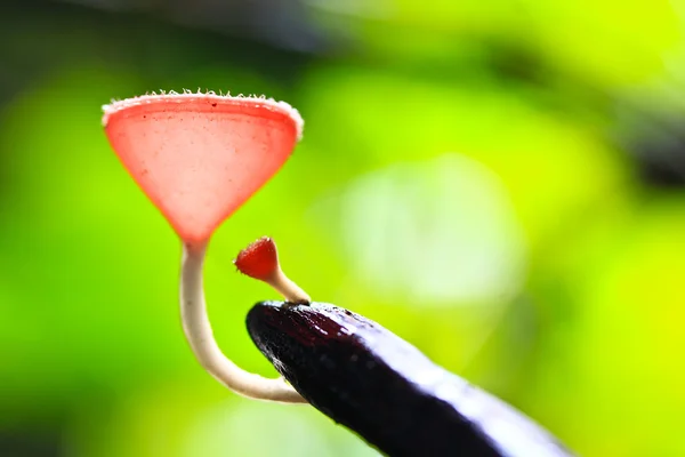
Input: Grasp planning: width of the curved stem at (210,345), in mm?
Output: 3 mm.
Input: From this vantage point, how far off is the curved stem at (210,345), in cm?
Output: 15.5 cm.
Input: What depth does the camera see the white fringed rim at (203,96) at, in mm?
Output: 143 mm.
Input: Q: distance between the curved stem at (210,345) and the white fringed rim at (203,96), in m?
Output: 0.032 m.
